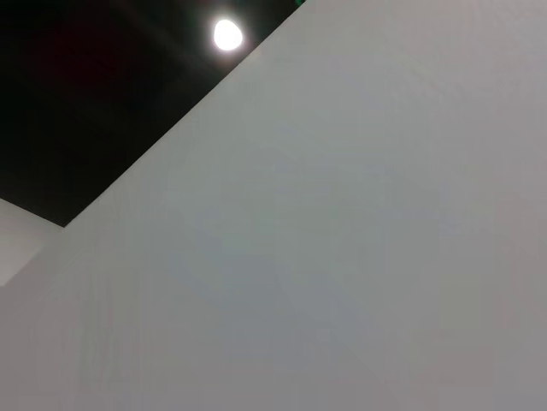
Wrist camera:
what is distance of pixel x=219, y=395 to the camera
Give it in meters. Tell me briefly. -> Seen from the camera, pixel x=219, y=395 lies at a depth of 0.706 m.
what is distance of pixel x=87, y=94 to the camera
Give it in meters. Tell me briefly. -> Seen from the camera, pixel x=87, y=94 lies at a depth of 3.517 m.
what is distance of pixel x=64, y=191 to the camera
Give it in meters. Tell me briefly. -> Seen from the camera, pixel x=64, y=191 lies at a depth of 3.650 m.
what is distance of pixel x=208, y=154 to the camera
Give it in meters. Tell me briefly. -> Seen from the camera, pixel x=208, y=154 lies at a depth of 1.039 m.
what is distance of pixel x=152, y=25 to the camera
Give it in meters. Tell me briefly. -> Seen from the camera, pixel x=152, y=25 lies at a depth of 3.462 m.
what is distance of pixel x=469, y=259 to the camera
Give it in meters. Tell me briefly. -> Seen from the camera, pixel x=469, y=259 lies at a depth of 0.569 m.
